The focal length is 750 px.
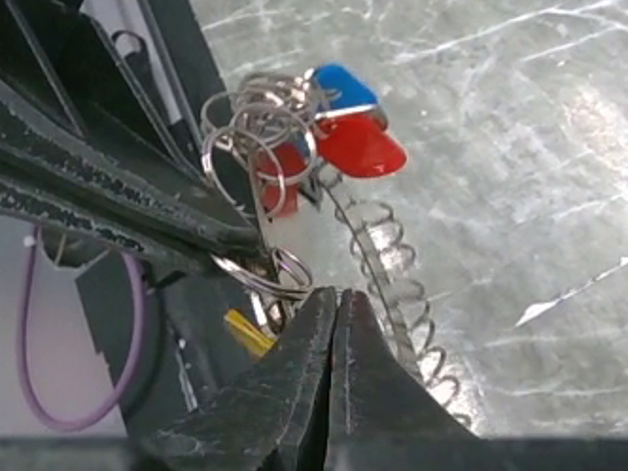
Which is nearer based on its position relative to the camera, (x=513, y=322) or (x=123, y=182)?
(x=123, y=182)

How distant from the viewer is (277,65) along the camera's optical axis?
544 mm

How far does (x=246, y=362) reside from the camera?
47.9cm

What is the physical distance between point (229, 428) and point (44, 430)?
0.51 m

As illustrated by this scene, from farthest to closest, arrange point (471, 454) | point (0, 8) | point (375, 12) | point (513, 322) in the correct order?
point (375, 12) → point (513, 322) → point (0, 8) → point (471, 454)

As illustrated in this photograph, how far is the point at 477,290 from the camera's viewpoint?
423mm

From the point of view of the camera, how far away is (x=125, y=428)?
506mm

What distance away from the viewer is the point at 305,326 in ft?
0.39

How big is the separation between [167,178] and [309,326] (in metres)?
0.05

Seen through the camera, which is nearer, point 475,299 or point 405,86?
point 475,299

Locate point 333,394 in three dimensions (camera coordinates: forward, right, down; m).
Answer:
(0.093, 0.003, 0.020)

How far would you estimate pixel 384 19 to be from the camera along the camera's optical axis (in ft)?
1.67

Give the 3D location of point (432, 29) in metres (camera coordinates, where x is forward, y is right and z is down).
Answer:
(0.489, 0.079, -0.138)

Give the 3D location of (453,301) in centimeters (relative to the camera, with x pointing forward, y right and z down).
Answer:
(42.8, 8.1, 3.8)

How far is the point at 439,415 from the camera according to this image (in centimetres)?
8.6

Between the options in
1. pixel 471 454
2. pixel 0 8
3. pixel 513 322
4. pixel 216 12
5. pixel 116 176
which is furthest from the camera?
pixel 216 12

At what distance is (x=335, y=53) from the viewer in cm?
52.1

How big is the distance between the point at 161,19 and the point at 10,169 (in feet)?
1.68

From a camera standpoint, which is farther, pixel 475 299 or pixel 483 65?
pixel 483 65

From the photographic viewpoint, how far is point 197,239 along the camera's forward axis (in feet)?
0.47

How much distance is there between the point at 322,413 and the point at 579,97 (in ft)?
1.26

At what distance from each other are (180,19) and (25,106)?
49.9cm

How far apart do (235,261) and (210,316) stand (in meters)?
0.36
